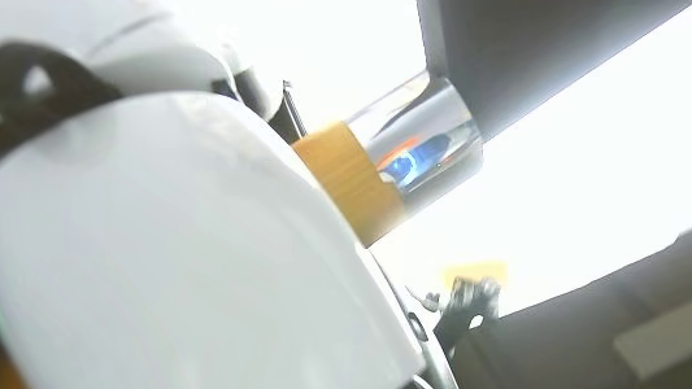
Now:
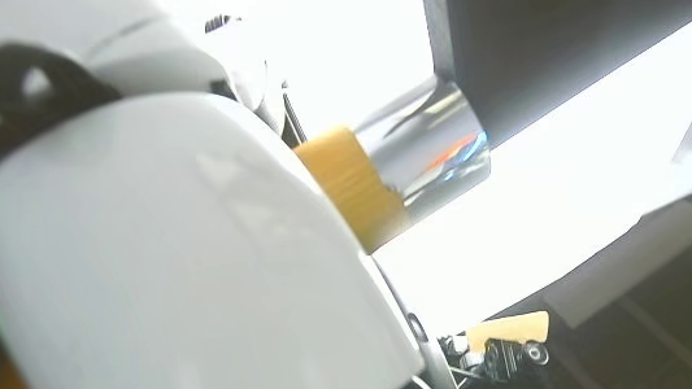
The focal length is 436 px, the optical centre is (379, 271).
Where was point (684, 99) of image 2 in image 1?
out of view
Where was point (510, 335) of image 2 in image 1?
[475, 279]
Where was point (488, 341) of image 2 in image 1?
[456, 284]
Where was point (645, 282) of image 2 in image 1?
out of view
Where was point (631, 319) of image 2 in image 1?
out of view
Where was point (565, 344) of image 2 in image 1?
out of view
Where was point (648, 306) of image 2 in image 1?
out of view
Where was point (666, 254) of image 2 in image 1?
out of view
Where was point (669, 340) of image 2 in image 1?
out of view
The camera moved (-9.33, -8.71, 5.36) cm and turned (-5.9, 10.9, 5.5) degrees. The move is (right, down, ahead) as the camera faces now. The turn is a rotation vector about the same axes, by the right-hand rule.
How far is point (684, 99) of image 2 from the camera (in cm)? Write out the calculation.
Match in image 1: out of view, so can't triangulate
Depth ≈ 48.2 cm
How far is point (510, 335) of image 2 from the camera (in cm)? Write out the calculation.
Match in image 1: (475, 279)
Lens distortion: small
Without the rotation = (475, 279) rotated by (5.9, -10.9, -5.5) degrees = (389, 229)
Parallax in x = 389 - 510 = -121 px
Pixels from centre = 389 - 379 = 10 px
Depth = (focal length * move right - pixels from centre * move ahead) / parallax = (436 * (-9.33) - 10 * 5.36) / (-121) = (-4067.88 - 53.6) / (-121) = -4121.48 / (-121) = 34.1 cm
